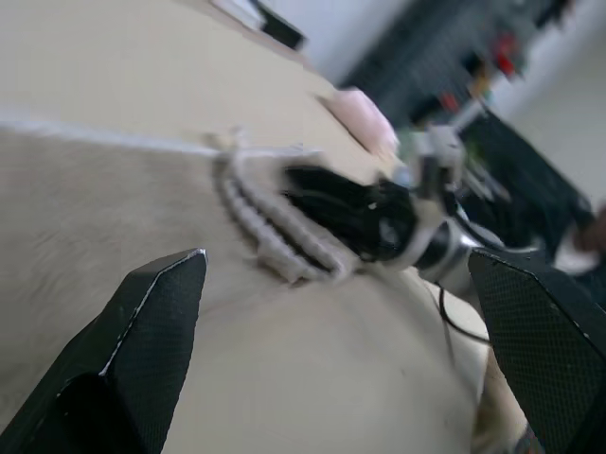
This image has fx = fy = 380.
The depth at the spot at pixel (224,135) is 30.3 centimeters.
Relative to the spot at pixel (585,413), the spot at pixel (468,348) is further back by 29.3 centimeters.
distance from the spot at pixel (153,197) to the spot at pixel (133,192) is roughly 1.0 centimeters
The image puts the spot at pixel (133,192) at a depth of 18.0 centimeters.
The depth at the spot at pixel (499,270) is 8.6 centimeters.
The spot at pixel (438,208) has a depth from the camera of 26.4 centimeters.
In this image, the depth of the spot at pixel (153,197) is roughly 18.7 centimeters.
